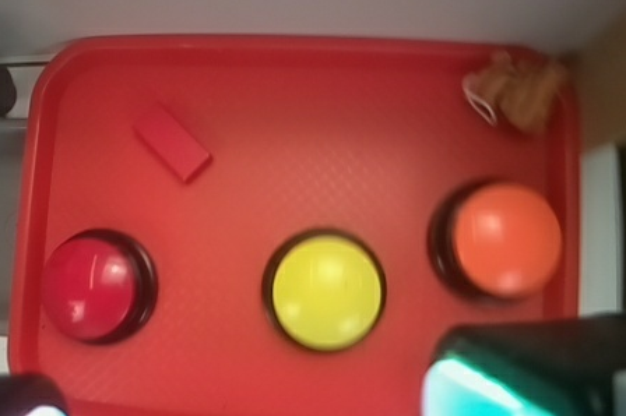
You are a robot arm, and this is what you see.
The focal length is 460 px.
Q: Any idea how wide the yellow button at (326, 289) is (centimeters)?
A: 8.1 cm
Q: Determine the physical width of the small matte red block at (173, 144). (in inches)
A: 1.1 in
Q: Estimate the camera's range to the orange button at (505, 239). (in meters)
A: 0.292 m
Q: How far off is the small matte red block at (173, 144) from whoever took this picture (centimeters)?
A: 33.9 cm
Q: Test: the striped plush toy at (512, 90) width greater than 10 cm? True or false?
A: false
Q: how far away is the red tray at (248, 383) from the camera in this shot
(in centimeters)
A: 33.2 cm
